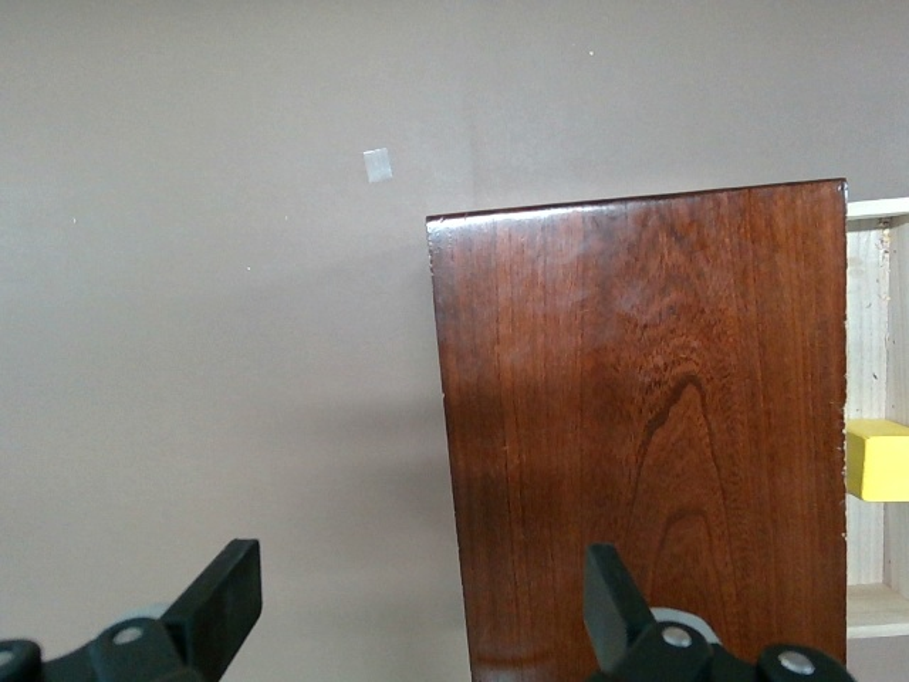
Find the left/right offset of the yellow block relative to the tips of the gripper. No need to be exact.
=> right 31 centimetres
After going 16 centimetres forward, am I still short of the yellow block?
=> yes
